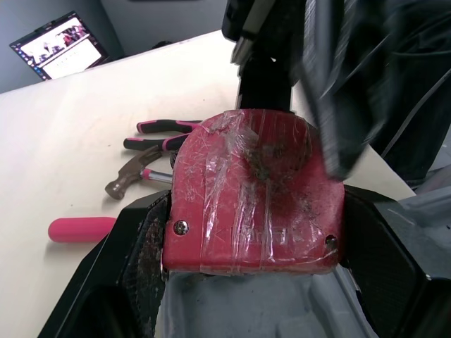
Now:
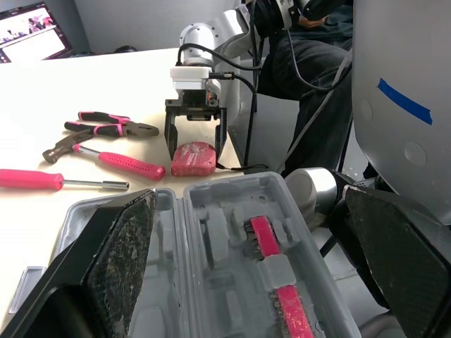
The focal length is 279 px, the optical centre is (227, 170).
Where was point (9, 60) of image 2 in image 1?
[49, 78]
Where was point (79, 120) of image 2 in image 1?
[139, 134]
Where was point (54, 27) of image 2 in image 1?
[88, 36]
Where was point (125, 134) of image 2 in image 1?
hidden
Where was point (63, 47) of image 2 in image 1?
[99, 55]
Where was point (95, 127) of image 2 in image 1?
[163, 141]
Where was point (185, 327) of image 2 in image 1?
out of view
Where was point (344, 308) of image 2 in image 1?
out of view
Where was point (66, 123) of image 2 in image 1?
[125, 141]
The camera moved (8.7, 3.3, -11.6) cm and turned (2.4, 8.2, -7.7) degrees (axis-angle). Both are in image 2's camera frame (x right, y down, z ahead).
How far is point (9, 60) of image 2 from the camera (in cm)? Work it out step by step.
Same point in image 1: (49, 78)
Lens distortion: small
Corrected for the turn = (49, 78) rotated by (-2.4, -8.2, 7.7) degrees = (6, 54)
Parallax in y = 54 − 60 = -6 px, too small to triangulate
Estimated depth ≈ 83.7 cm
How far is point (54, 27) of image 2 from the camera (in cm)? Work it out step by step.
Same point in image 1: (88, 36)
Lens distortion: small
Corrected for the turn = (88, 36) rotated by (-2.4, -8.2, 7.7) degrees = (58, 19)
Parallax in y = 19 − 27 = -8 px, too small to triangulate
Estimated depth ≈ 94.1 cm
